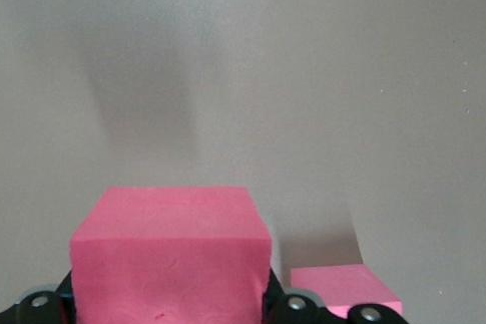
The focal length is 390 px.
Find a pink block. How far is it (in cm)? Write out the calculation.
Pixel: (170, 262)
Edge pixels: (72, 277), (268, 277)
Size in pixels = 268 − 72 = 196 px
Real size ≈ 5.5 cm
Distance from the camera = focal length × real size / size in pixels = 390 × 5.5 / 196 = 10.9 cm
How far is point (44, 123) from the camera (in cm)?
30.2
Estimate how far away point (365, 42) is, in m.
0.297
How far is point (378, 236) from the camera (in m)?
0.307
